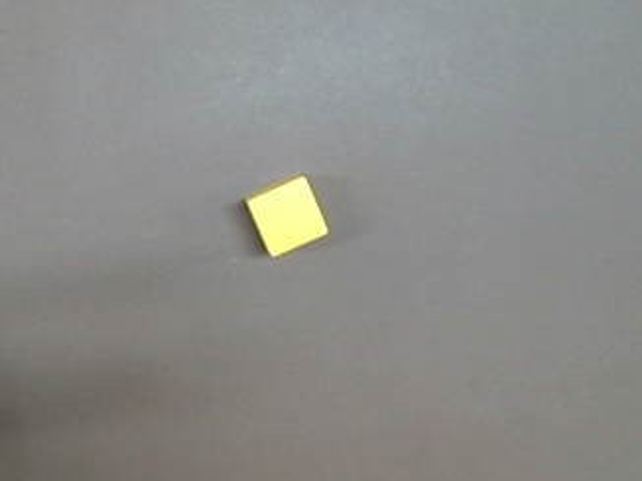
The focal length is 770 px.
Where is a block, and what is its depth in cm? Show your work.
Pixel: (288, 213)
Edges: (273, 185), (300, 246)
Apparent span = sqrt((300 - 273)**2 + (246 - 185)**2) = 67 px
Actual span ~ 5.4 cm
Distance from the camera = focal length * actual span / apparent span = 770 * 5.4 / 67 = 62.1 cm
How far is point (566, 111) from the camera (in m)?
0.643
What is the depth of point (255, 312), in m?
0.668
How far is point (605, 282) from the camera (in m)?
0.666
